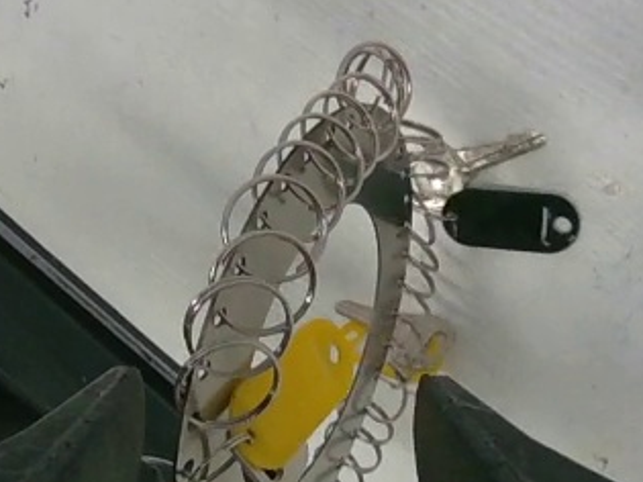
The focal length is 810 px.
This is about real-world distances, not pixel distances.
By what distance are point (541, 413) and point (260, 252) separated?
18.8 centimetres

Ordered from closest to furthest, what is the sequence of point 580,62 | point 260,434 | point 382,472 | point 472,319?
point 260,434 < point 580,62 < point 472,319 < point 382,472

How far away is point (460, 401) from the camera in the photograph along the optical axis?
0.393 feet

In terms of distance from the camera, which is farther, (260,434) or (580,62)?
(580,62)

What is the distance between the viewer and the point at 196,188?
0.36 m

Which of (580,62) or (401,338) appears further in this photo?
(401,338)

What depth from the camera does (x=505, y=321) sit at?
0.31 meters

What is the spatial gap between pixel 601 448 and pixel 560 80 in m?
0.14

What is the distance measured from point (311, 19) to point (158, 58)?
0.08m

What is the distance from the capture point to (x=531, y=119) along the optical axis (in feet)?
0.92

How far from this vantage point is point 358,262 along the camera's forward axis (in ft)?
1.08

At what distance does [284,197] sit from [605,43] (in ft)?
0.49

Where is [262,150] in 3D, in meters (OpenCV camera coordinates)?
(-0.025, -0.037, 0.335)

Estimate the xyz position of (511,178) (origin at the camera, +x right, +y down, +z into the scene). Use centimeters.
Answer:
(6.7, -2.2, 29.1)

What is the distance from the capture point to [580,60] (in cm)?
26.9

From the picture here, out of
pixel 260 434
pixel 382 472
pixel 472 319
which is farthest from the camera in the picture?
pixel 382 472

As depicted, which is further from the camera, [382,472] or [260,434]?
[382,472]

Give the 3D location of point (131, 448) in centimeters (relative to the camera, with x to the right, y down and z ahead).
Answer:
(-3.2, 3.5, 13.3)

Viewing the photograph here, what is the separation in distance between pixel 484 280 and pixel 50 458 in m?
0.23

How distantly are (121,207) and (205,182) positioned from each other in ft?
0.17

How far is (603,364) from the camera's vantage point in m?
0.29

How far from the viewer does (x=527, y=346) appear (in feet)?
1.00

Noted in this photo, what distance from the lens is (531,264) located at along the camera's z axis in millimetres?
296
